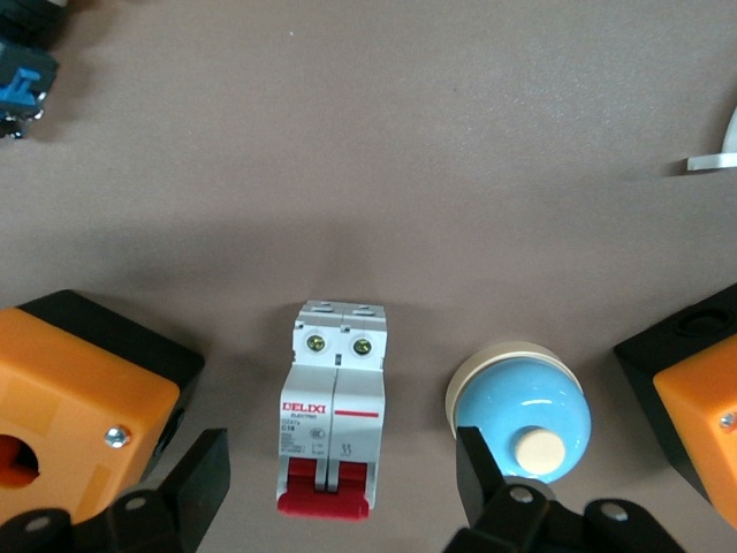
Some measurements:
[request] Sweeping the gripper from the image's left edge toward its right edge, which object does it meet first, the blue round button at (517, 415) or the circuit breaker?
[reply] the circuit breaker
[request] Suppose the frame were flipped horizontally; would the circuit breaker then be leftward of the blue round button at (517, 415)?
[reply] no
